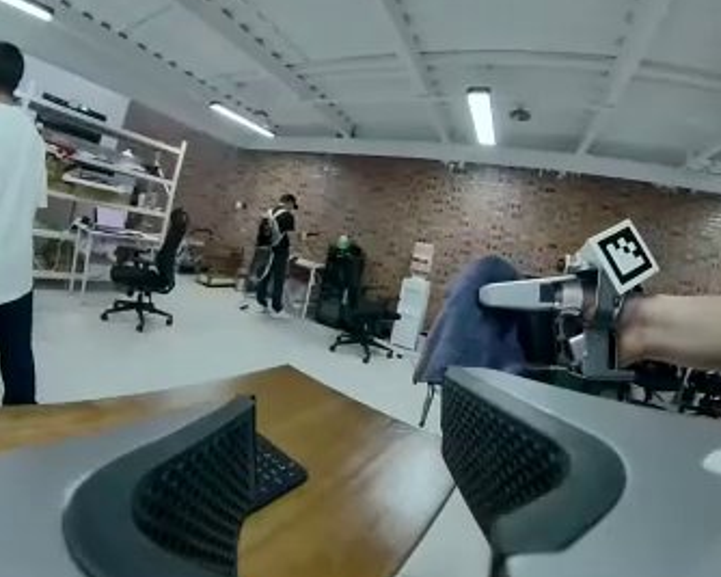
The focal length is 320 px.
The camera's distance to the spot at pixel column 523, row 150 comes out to 3.56 metres.
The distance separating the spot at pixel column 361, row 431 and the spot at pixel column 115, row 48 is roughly 4.23 metres.
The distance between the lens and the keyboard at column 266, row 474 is 0.52 metres.
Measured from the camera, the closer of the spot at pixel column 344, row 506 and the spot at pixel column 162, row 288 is the spot at pixel column 344, row 506.
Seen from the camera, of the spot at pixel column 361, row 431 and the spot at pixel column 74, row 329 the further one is the spot at pixel column 74, row 329.
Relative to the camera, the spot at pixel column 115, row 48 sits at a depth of 2.36 metres.
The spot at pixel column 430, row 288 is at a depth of 4.19 metres.
